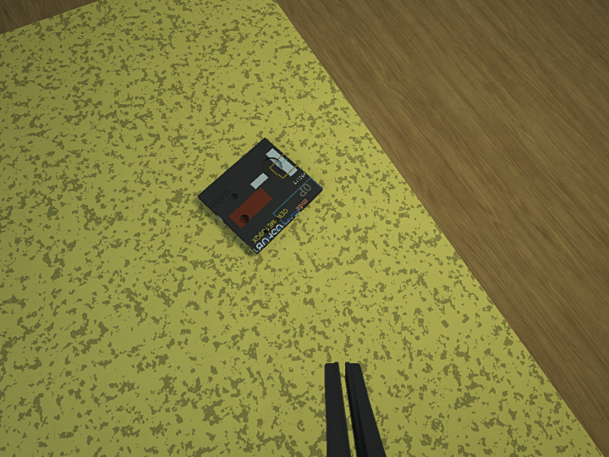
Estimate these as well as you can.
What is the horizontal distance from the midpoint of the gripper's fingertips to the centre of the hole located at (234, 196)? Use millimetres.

183

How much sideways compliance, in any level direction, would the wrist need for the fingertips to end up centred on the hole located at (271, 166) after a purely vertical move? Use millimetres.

209

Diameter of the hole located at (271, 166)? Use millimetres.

24

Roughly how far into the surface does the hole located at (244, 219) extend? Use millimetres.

6

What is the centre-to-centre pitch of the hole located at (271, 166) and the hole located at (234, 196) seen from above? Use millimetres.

56

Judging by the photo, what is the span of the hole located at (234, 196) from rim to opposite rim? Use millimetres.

8

